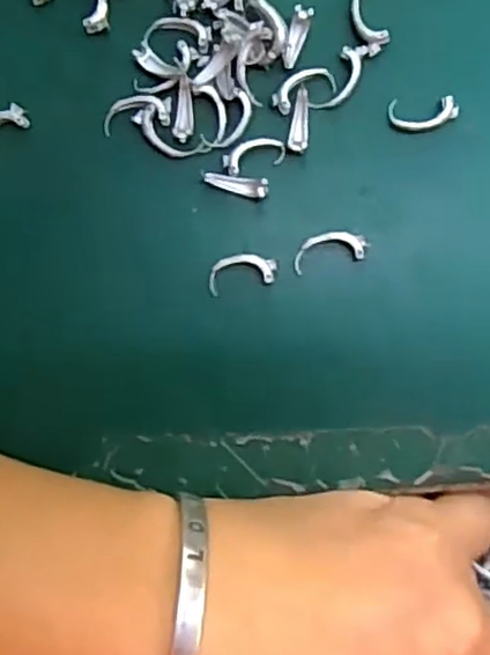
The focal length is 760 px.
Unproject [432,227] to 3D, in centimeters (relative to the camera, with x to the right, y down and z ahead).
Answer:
(6.0, -3.2, 24.1)

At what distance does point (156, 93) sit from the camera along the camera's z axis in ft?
0.773

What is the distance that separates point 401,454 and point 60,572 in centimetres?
10.7

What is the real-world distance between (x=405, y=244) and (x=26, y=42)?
14.0 cm

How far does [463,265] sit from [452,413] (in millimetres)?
47

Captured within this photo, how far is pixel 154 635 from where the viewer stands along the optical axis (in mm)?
190

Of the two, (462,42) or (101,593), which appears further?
(462,42)

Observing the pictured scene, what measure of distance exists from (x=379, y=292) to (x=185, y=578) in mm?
104

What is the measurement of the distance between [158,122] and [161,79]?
0.046 ft

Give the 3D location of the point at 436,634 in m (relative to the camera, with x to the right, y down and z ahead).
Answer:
(0.049, 0.079, 0.207)

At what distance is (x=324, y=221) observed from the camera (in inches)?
9.41

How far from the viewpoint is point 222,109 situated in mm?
235

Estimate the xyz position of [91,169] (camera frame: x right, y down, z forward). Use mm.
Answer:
(-50, -51, 241)

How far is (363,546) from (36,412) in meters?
0.108

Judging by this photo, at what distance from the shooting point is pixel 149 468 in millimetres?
242

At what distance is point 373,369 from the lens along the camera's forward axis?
0.242 meters

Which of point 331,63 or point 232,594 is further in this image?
point 331,63

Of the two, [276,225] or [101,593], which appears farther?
[276,225]

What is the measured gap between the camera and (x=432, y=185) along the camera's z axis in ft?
0.787

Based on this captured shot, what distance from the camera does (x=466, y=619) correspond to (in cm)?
21.2

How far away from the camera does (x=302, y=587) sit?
7.96 inches
